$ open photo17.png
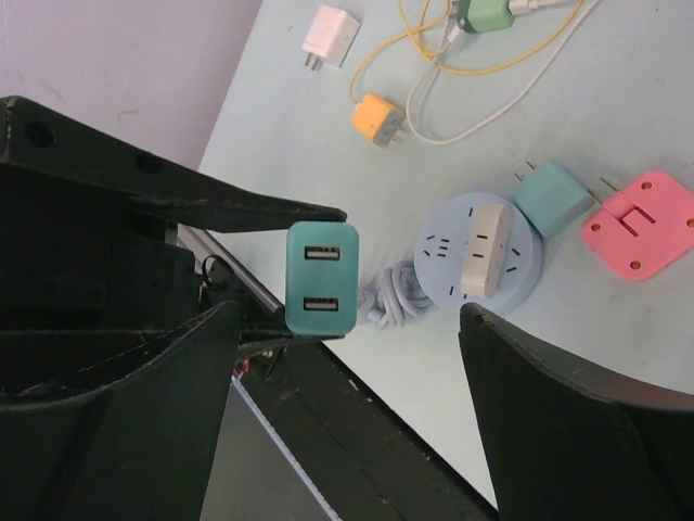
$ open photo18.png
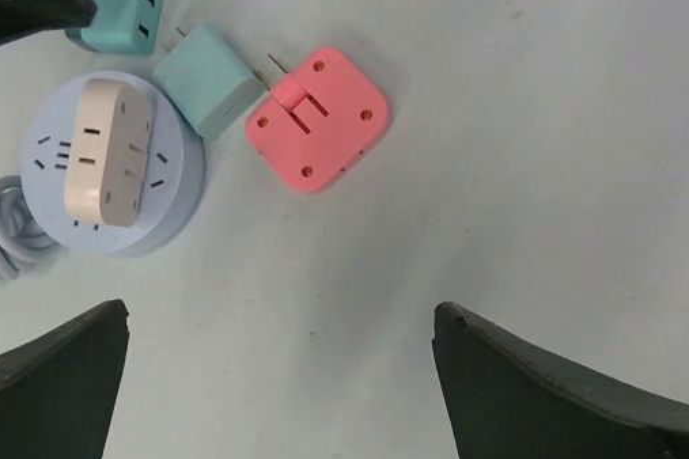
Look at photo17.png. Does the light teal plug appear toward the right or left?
right
